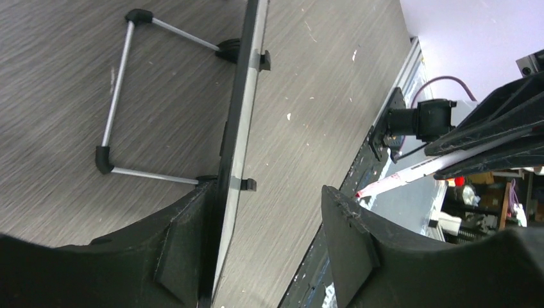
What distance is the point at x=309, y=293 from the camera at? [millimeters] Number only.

474

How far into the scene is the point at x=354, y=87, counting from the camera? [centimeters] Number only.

55.1

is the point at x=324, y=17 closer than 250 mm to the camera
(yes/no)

No

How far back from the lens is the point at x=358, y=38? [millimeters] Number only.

556

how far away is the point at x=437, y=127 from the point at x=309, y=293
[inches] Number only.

15.8

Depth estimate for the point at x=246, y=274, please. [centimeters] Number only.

37.6

